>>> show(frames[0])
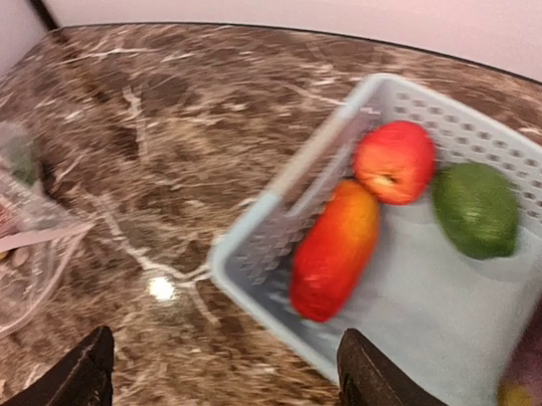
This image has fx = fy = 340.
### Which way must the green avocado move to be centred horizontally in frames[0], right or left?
left

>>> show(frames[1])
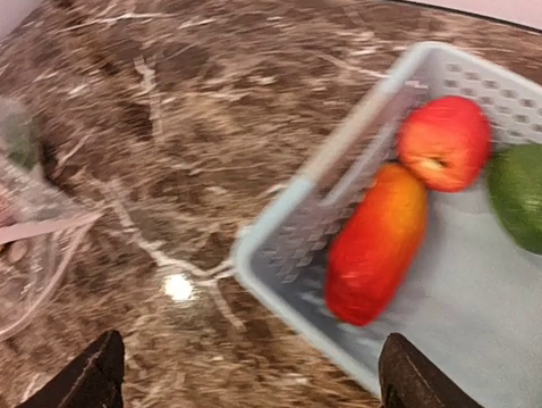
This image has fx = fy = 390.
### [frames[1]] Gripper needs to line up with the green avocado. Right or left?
right

